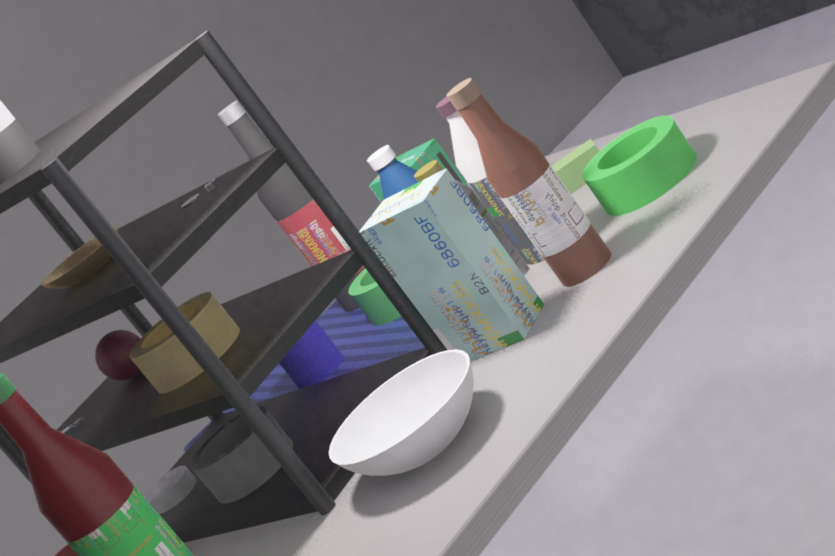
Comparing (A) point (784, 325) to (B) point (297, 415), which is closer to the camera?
(B) point (297, 415)

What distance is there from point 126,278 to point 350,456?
0.890ft

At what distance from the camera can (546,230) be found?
4.985 feet

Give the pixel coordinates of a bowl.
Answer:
(406, 413)

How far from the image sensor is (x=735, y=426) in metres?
2.868

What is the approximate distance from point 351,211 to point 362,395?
313.0 cm

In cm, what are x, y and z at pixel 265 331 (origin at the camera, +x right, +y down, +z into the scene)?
(-15.1, 5.3, 151.9)

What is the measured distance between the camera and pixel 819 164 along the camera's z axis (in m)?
3.661

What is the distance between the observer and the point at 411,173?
1.721 meters

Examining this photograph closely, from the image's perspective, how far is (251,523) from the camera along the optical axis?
1.535m

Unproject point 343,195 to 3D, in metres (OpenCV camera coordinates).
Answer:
(-0.230, -0.257, 4.711)

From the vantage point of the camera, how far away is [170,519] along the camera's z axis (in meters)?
1.665

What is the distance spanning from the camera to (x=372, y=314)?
1828 mm

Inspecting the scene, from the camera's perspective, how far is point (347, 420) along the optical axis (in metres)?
1.477

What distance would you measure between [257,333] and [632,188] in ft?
1.386

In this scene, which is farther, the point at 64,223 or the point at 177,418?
the point at 64,223

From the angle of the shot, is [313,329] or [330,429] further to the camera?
[313,329]

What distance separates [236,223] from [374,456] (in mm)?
3193
